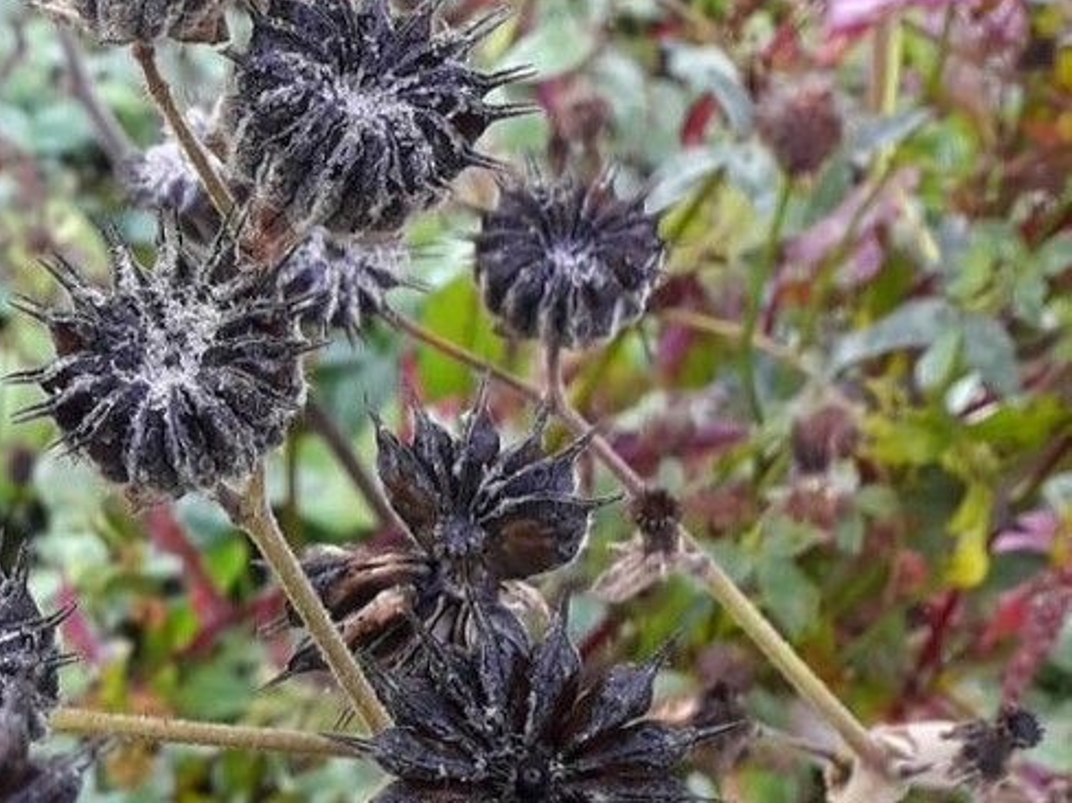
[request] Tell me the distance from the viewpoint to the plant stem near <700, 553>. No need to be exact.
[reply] 28 cm
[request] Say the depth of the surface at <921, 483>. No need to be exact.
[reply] 38 cm
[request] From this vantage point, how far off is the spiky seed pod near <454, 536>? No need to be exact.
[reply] 26 cm
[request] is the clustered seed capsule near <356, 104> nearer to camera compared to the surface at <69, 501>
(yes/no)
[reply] yes
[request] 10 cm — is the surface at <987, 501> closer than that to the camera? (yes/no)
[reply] no
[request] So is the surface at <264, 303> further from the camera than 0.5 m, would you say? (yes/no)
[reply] no
